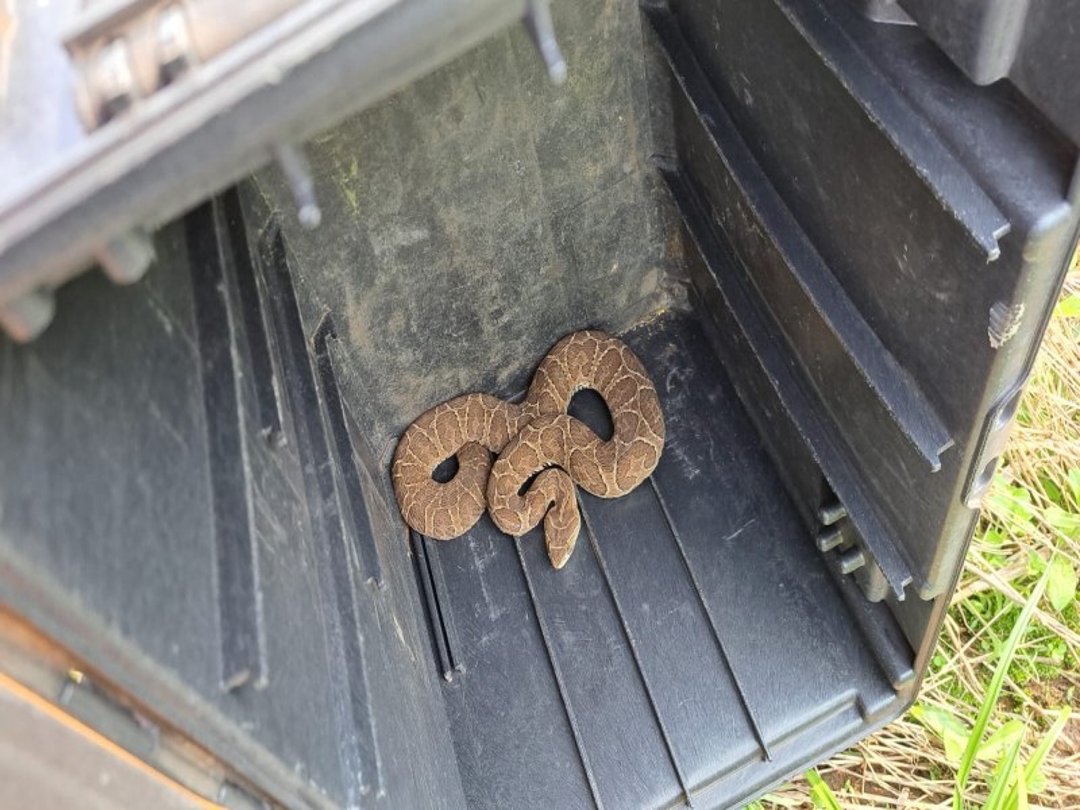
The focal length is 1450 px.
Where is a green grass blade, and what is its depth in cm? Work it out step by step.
Location: (994, 690)
Edge pixels: (953, 806), (1048, 566)
Span in pixels = sqrt((1048 - 953)**2 + (806 - 566)**2) = 258 px
Actual span ~ 13.1 cm
Distance = focal length * actual span / span in pixels = 1450 * 13.1 / 258 = 73.6 cm
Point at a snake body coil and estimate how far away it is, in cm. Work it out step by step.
Location: (532, 447)
Edge pixels: (400, 506), (654, 396)
Span in pixels = sqrt((654 - 400)**2 + (506 - 396)**2) = 277 px
Actual span ~ 15.9 cm
Distance = focal length * actual span / span in pixels = 1450 * 15.9 / 277 = 83.2 cm
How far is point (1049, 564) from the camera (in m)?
0.819
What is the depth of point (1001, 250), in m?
0.524
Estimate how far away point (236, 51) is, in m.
0.421
